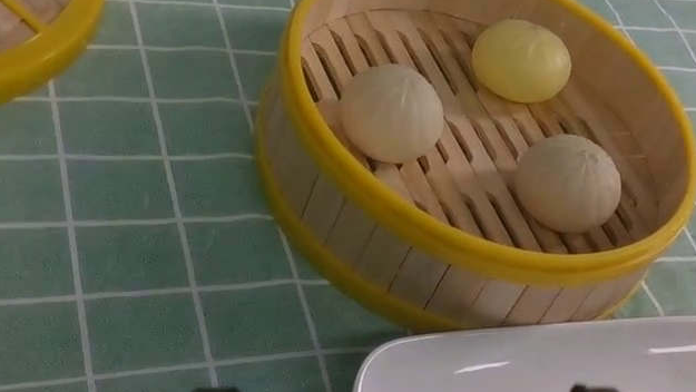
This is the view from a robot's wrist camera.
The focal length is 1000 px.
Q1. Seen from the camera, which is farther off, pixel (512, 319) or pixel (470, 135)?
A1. Farther: pixel (470, 135)

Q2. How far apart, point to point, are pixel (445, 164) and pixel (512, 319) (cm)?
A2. approx 9.7 cm

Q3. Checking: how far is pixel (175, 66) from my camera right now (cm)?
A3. 54.5 cm from the camera.

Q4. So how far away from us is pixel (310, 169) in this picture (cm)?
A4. Approximately 45.2 cm.

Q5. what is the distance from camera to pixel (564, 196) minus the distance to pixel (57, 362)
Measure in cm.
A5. It's 7.7 cm farther away.

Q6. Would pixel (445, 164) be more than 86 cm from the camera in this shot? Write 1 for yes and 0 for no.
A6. 0

